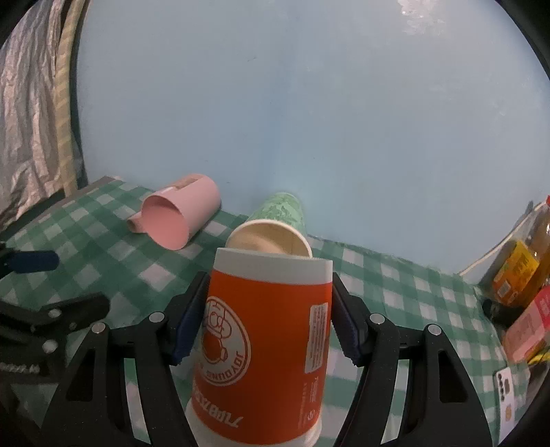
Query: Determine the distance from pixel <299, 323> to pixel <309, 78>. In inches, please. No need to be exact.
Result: About 10 inches apart.
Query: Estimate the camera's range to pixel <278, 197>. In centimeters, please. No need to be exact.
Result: Pixel <278, 197> sits about 27 centimeters away.
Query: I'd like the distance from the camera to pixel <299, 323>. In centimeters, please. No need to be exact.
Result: Depth: 7 centimeters.
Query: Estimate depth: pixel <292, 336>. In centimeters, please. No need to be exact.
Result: Depth: 7 centimeters.
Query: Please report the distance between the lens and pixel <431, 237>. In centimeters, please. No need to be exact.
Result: Maybe 27 centimeters.
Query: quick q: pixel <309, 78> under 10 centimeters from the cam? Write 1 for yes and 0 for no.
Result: 0
